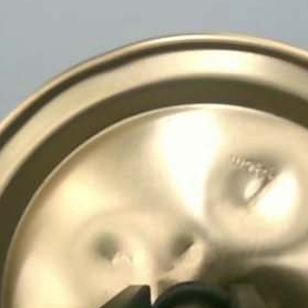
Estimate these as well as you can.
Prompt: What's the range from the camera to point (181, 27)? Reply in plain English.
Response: Looks like 32.0 centimetres.

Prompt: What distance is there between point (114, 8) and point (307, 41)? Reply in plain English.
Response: The distance is about 14.3 centimetres.

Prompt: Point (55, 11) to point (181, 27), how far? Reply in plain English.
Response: 8.5 centimetres or so.

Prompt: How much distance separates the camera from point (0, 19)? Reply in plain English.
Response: 31.6 centimetres or so.

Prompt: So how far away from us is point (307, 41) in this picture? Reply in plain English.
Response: Roughly 32.4 centimetres from the viewpoint.

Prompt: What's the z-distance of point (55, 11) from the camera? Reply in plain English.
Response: 31.5 centimetres.

